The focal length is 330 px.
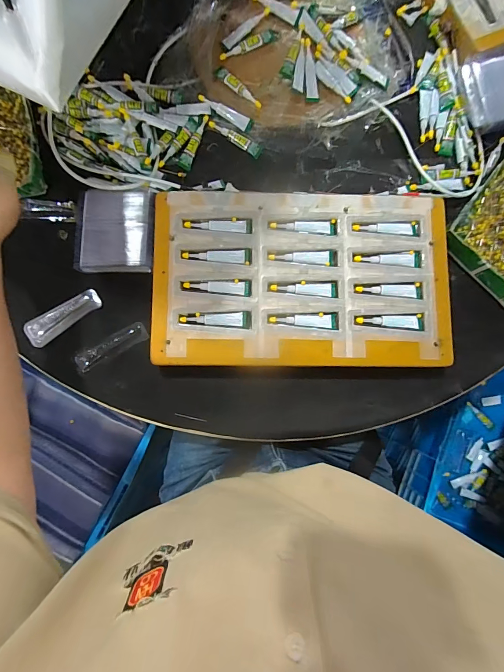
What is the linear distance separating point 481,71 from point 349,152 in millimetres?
224

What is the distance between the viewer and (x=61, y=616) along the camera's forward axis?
192 millimetres

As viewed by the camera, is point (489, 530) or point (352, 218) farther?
point (489, 530)

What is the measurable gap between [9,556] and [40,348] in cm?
28.5

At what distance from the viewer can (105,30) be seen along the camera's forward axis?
1.063 feet

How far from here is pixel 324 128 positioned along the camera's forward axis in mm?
483

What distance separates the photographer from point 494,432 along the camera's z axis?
729 mm

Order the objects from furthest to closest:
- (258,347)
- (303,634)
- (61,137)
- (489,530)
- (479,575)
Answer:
(489,530) → (61,137) → (258,347) → (479,575) → (303,634)

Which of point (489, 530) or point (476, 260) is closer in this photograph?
point (476, 260)

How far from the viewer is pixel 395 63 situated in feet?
1.627

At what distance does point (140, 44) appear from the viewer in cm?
50.3

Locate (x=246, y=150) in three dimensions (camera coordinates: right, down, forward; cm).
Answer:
(-0.9, -26.7, 47.4)

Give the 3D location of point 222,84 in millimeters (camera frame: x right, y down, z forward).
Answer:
(-43, -364, 478)

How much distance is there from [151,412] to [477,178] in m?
0.567

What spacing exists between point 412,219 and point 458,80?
233 mm

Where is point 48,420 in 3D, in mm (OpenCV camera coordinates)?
(-363, 150, 589)

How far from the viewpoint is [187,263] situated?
1.379ft

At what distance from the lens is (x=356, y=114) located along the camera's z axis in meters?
0.485

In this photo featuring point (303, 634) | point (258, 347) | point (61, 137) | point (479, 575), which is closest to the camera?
point (303, 634)

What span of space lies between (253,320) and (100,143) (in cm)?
32.7

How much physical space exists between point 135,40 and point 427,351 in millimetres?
620

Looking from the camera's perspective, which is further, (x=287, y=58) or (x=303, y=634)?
(x=287, y=58)

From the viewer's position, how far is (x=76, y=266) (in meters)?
0.429
